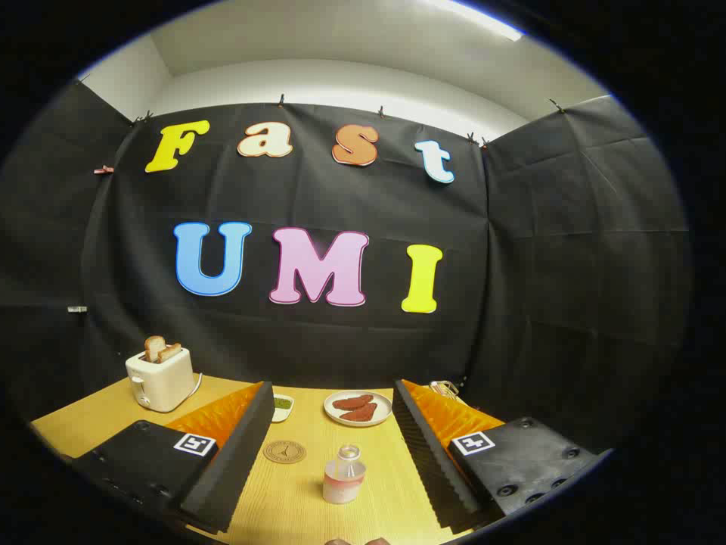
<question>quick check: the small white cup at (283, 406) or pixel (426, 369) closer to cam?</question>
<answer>the small white cup at (283, 406)</answer>
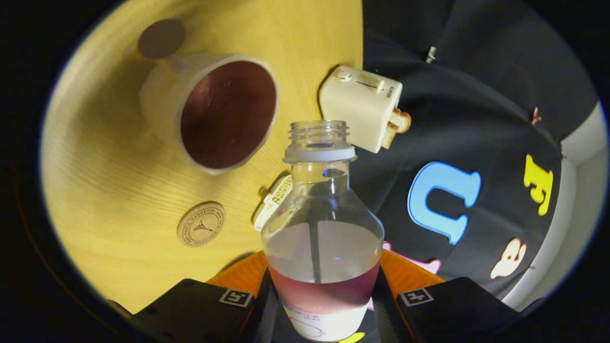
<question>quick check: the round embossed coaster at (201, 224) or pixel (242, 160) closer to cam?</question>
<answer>pixel (242, 160)</answer>
